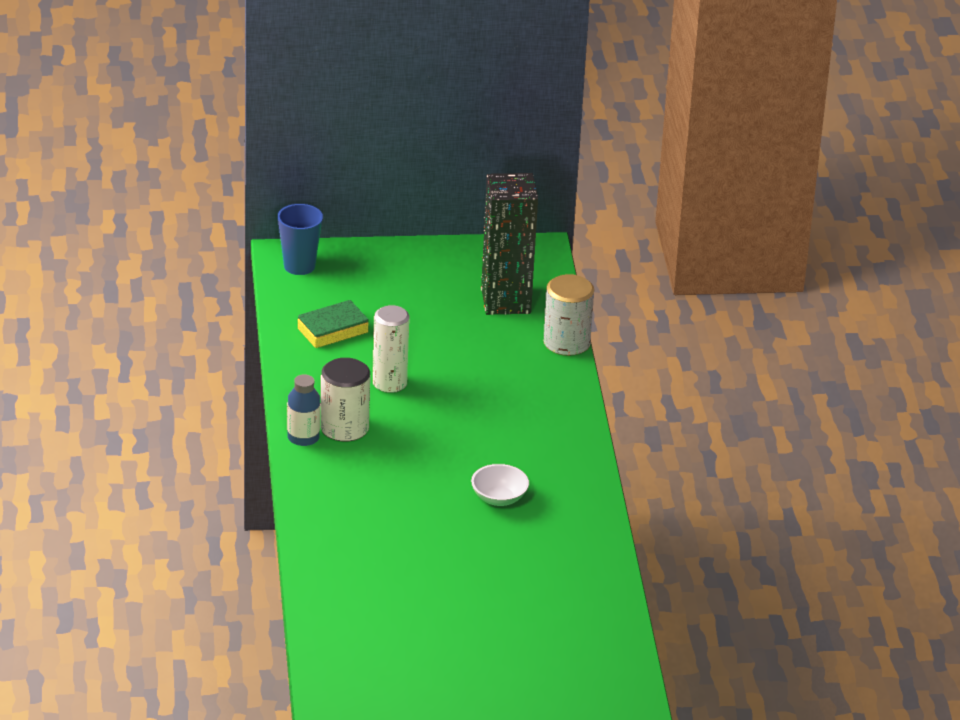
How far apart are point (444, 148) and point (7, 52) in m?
1.934

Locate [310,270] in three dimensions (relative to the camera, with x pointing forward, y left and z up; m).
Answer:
(5.755, 0.274, 0.145)

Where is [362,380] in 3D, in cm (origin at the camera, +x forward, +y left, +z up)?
(534.6, 17.6, -3.1)

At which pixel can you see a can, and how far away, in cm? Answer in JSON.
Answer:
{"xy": [391, 349], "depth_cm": 545.1}

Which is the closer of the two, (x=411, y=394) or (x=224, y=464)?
(x=411, y=394)

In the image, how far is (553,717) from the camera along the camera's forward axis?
491.7 centimetres

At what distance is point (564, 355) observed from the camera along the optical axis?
18.381 ft

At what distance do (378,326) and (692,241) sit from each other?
1.429 meters

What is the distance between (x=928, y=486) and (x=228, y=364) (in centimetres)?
130.2

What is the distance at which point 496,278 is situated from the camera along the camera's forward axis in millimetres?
5643

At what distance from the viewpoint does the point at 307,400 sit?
5.345m

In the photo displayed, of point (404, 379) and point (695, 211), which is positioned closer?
point (404, 379)

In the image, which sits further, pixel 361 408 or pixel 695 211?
pixel 695 211

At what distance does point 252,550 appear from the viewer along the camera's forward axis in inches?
241.96

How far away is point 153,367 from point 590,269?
893mm

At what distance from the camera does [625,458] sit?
6.399 metres

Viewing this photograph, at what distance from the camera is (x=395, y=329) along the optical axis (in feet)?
17.814

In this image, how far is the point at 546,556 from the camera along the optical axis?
5.199 metres
